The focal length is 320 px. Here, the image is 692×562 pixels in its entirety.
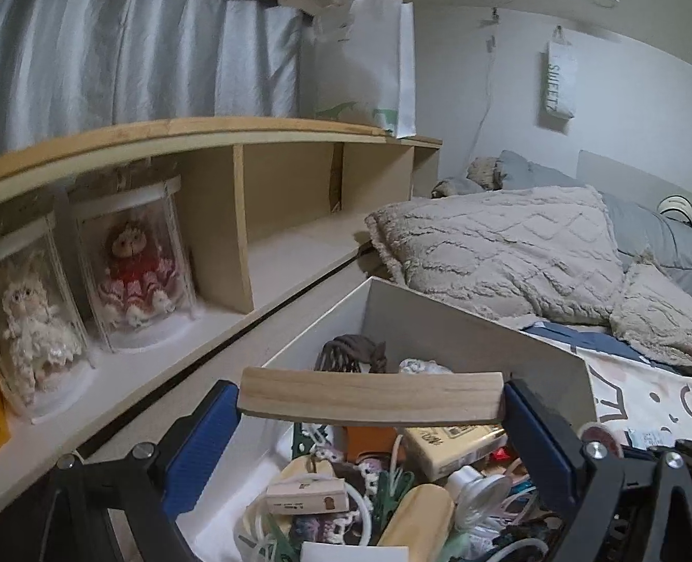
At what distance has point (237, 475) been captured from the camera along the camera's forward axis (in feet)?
0.693

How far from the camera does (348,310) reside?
0.320 meters

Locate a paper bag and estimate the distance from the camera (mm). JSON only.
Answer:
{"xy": [370, 68], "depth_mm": 642}

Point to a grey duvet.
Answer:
(691, 249)

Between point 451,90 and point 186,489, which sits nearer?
point 186,489

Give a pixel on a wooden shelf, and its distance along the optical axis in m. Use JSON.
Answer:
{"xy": [245, 135], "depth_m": 0.369}

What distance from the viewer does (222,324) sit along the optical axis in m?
0.437

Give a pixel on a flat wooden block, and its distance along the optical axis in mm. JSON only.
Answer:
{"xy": [370, 393], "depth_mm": 107}

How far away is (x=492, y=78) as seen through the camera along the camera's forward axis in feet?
3.154

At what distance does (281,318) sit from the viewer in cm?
51.7

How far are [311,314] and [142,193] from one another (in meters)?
0.328

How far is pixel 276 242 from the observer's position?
77.7cm

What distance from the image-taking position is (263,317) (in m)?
0.516

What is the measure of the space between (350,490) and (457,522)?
82mm

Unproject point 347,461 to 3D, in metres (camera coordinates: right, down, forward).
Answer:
(-0.001, 0.139, 0.219)

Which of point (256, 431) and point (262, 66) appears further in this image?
point (262, 66)

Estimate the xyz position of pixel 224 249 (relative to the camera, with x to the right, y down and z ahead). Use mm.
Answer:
(-176, -46, 436)

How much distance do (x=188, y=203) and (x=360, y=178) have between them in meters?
0.693

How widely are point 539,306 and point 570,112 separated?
2.628ft

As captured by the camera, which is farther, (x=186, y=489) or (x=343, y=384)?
(x=343, y=384)

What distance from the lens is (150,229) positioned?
40.7 cm

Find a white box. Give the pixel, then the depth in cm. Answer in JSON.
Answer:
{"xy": [474, 322], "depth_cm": 31.4}
